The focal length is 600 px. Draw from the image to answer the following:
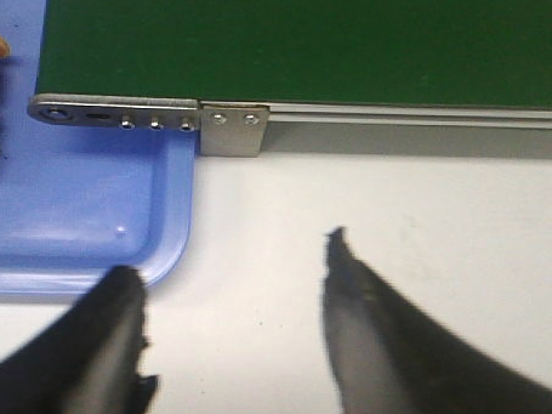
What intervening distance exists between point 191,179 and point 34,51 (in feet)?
0.411

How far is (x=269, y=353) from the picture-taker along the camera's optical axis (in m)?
0.319

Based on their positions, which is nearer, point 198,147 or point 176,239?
point 176,239

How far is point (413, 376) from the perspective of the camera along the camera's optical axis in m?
0.075

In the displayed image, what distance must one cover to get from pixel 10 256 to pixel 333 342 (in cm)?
24.0

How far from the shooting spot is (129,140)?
1.089 feet

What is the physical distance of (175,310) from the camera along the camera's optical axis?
0.316 meters

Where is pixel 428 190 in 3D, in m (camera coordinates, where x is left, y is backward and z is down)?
(-0.088, -0.354, -0.010)

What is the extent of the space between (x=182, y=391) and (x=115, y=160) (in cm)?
12.7

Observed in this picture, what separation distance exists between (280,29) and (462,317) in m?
0.184

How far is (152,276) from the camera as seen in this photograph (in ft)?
0.961

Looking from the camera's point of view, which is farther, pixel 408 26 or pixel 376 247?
pixel 376 247

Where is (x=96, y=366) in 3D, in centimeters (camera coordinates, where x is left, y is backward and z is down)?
(2.4, -8.1, 2.1)

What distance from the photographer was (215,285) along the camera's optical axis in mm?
323

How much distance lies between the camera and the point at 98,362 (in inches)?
3.26

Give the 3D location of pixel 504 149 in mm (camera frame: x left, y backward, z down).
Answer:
(-133, -360, -34)

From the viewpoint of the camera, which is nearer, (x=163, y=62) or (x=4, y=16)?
(x=163, y=62)

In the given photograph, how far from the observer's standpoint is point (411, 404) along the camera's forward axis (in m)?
0.073

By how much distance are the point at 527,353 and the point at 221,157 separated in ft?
0.646

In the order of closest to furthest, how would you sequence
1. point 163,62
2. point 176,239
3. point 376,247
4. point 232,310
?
point 163,62 < point 176,239 < point 232,310 < point 376,247

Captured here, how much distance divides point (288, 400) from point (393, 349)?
24.7cm

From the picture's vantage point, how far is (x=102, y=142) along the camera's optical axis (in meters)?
0.329

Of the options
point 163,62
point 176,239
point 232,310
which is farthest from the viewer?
point 232,310
